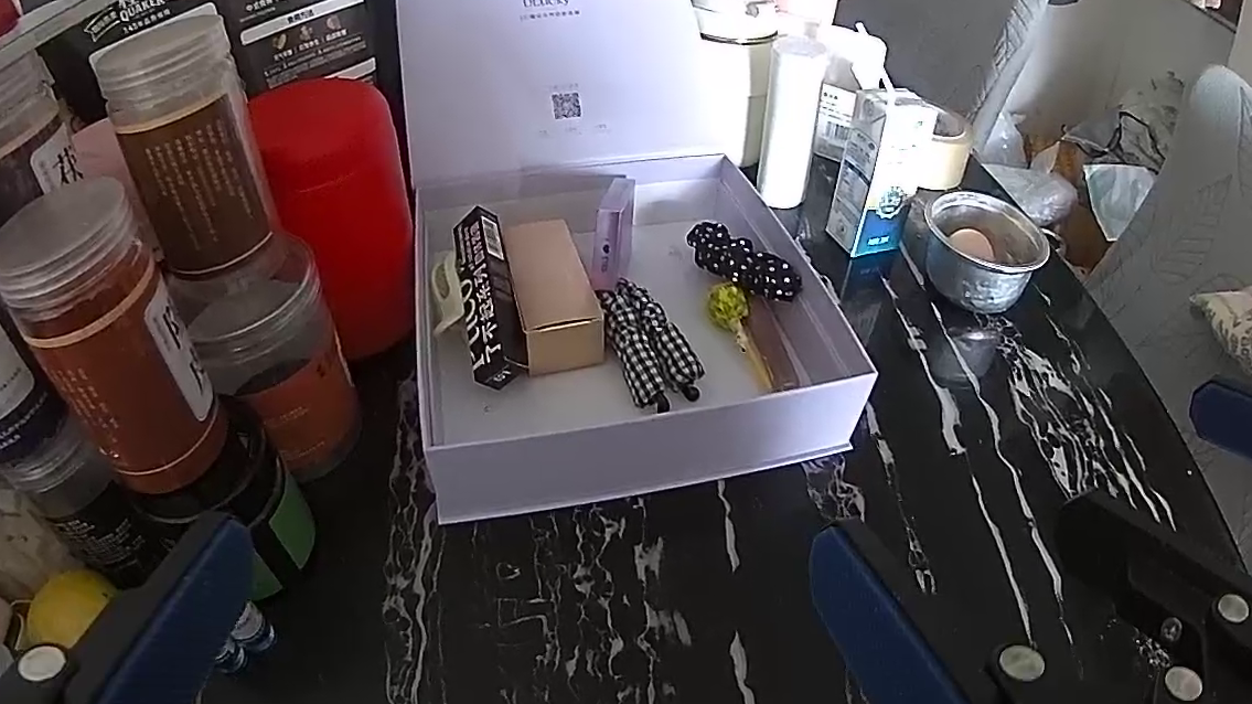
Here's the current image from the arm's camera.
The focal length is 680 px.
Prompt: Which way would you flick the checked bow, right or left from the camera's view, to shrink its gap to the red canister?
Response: Left.

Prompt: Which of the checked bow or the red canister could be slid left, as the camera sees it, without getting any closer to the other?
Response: The red canister.

